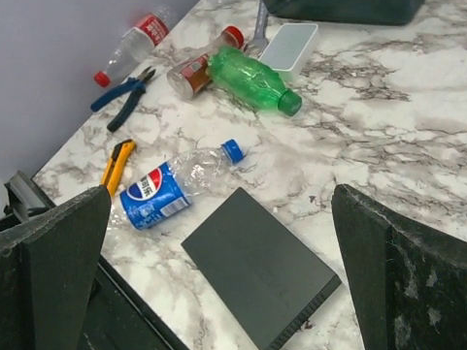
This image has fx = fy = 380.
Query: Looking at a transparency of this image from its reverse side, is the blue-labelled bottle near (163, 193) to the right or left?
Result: Right.
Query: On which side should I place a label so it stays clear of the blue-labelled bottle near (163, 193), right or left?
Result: Right.
